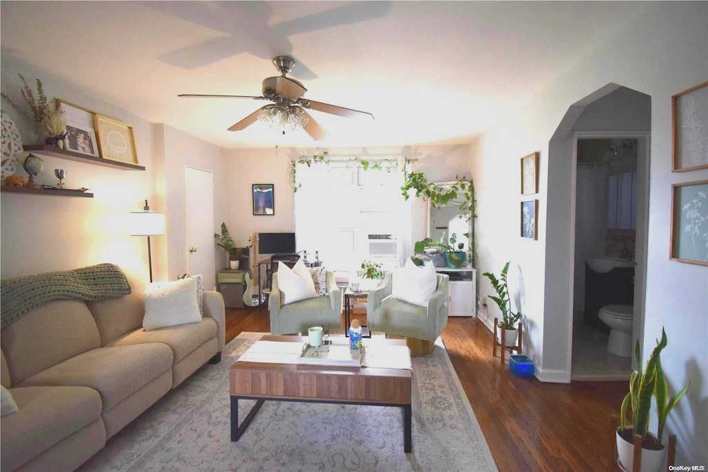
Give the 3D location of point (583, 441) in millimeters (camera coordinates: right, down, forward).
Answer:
(1435, 1284, 2068)

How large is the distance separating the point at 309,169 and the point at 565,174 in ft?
11.6

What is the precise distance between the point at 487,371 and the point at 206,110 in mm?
3673

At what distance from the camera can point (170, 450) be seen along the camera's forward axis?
2.02m

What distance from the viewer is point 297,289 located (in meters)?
3.56

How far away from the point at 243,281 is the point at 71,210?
2501mm

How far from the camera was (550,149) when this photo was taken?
8.66 feet

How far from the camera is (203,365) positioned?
3076mm

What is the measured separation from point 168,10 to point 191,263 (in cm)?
326

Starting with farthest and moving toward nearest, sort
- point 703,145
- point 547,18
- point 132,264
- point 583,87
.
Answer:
point 132,264
point 583,87
point 547,18
point 703,145

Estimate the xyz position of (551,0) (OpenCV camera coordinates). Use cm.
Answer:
(97, -116, 163)

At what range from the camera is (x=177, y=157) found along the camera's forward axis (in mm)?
4043

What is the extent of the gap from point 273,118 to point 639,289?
327 cm

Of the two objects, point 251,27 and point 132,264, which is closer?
point 251,27

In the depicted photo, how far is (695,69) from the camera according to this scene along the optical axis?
1.41m

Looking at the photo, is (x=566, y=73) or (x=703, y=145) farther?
(x=566, y=73)

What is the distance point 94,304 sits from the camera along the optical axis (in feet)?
8.58

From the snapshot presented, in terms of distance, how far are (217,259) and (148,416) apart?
2918 mm

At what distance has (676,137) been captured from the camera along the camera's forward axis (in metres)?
1.51

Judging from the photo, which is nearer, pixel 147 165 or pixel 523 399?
pixel 523 399

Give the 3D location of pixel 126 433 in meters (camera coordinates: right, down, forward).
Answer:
(-1.51, 1.31, 2.19)

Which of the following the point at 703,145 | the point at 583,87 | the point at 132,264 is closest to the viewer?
the point at 703,145

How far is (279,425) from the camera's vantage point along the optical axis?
2.28 m
